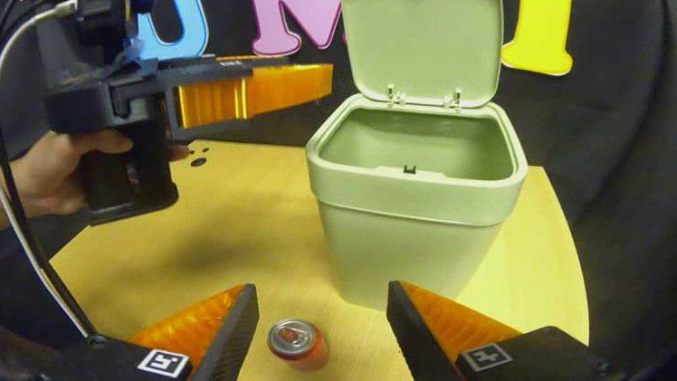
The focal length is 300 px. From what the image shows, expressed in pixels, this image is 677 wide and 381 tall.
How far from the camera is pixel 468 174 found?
1.366 ft

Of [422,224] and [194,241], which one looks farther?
[194,241]

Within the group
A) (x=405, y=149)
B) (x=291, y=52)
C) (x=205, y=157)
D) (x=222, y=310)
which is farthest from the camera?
(x=205, y=157)

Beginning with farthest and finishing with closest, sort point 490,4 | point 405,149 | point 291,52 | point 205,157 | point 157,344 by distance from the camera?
point 205,157
point 291,52
point 405,149
point 490,4
point 157,344

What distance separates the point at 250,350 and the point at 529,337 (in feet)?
1.243

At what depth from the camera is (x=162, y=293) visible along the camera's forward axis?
1.380 feet

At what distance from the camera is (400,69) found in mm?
338

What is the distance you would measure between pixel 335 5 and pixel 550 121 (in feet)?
1.729

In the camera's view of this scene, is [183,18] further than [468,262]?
Yes

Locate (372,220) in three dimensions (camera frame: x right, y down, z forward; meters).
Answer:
(0.031, 0.031, 0.266)

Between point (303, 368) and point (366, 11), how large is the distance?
1.617 feet

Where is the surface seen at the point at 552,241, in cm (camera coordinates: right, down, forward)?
(41.2, 12.0, 44.3)

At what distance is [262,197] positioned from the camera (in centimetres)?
65.7

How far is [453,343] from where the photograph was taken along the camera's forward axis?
0.088 meters

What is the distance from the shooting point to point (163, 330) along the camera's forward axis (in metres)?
0.090

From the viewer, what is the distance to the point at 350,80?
1.873 feet

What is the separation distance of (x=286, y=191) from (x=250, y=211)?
0.335ft

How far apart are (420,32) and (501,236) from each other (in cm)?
41.9

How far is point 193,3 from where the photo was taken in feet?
1.512

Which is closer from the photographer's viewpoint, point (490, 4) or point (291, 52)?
point (490, 4)

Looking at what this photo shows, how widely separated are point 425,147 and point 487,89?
14.1 cm

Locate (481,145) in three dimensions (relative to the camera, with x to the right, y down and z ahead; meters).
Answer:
(0.197, -0.066, 0.362)

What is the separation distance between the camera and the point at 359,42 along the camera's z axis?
1.072 feet
